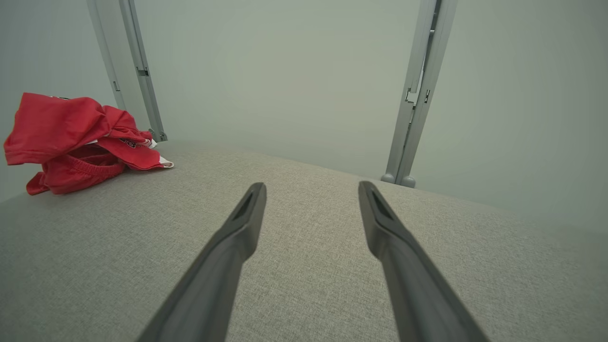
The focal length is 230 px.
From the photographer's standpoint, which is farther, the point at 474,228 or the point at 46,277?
the point at 474,228

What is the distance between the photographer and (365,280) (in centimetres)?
23.8

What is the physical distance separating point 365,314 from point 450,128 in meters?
0.555

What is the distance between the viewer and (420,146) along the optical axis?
64.5 centimetres

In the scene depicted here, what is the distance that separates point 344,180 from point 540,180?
0.529 meters

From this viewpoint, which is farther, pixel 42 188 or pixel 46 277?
pixel 42 188

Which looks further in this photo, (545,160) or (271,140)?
(271,140)

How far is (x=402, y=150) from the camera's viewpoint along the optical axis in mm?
658

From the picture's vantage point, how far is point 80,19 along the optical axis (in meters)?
0.635

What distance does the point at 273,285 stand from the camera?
0.232 meters

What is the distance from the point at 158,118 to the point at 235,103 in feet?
1.306

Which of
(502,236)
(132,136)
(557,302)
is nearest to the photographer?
(557,302)

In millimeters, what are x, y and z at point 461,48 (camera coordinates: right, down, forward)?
(355, -269, 513)

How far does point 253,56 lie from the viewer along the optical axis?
0.678m

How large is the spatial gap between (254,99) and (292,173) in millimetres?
408

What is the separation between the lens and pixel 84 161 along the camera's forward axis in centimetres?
35.8

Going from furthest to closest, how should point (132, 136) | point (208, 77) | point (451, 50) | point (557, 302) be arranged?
point (208, 77)
point (451, 50)
point (132, 136)
point (557, 302)

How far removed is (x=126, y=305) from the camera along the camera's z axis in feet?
0.700

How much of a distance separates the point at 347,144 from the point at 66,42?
33.34 inches

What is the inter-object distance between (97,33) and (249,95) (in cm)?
49.4

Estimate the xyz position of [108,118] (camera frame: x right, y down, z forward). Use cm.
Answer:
(-31.8, -8.2, 37.3)

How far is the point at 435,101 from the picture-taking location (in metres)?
0.583

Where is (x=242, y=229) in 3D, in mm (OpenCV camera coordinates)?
(-21, 21, 81)
